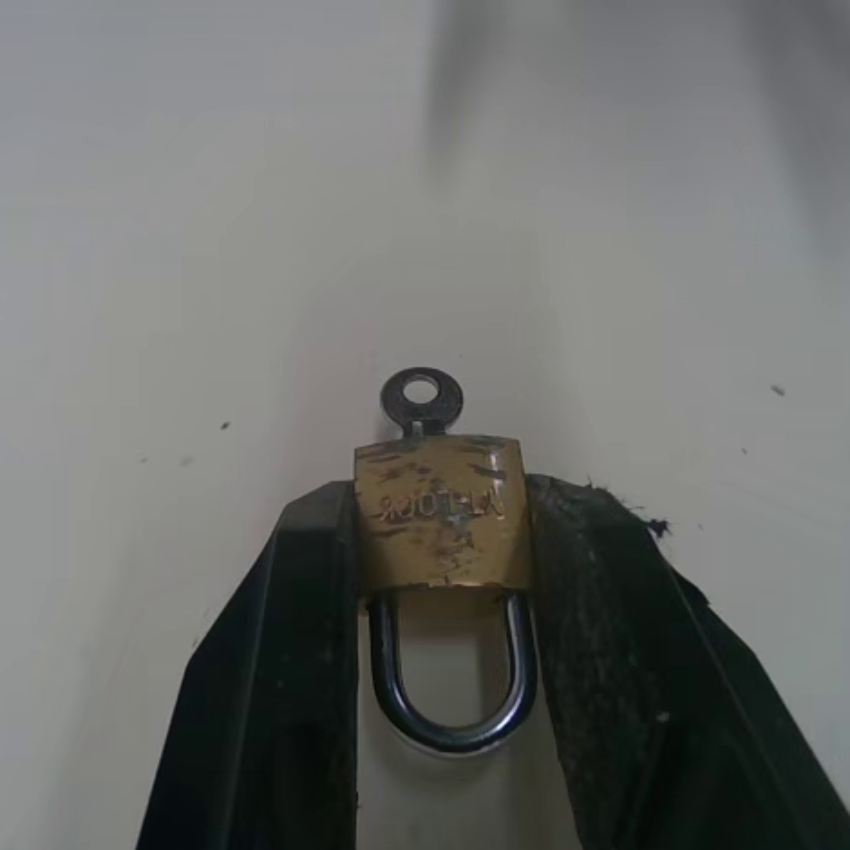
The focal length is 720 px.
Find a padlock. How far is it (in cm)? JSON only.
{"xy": [442, 498], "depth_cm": 9.2}
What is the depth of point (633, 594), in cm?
6.7
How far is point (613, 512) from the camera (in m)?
0.08
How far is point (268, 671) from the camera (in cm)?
6.3
